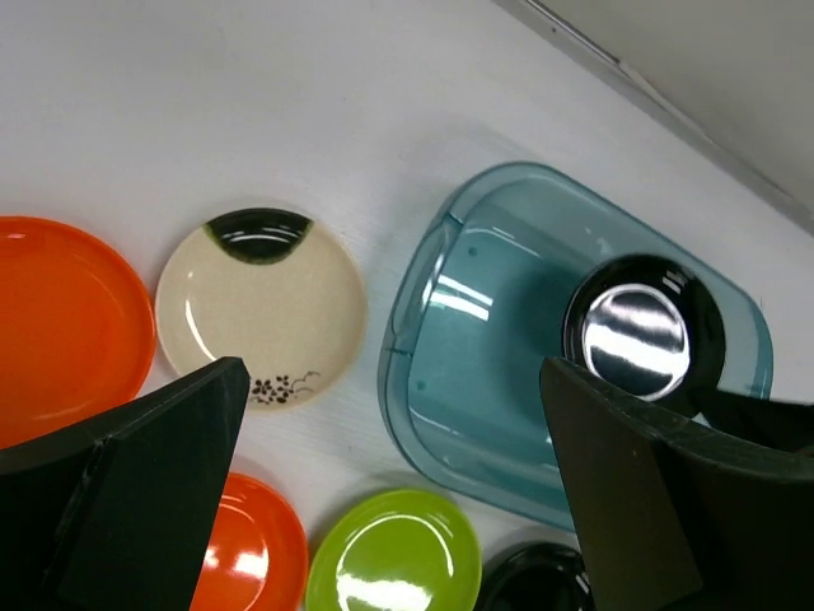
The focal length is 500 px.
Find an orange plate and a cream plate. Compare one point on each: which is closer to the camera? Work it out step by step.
Orange plate: pixel (78, 343), depth ~ 32.8 cm
Cream plate: pixel (261, 287), depth ~ 37.3 cm
Compare the depths: 32.8 < 37.3
Closer: orange plate
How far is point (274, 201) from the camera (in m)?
0.38
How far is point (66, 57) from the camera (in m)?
0.33
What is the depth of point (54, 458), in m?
0.07
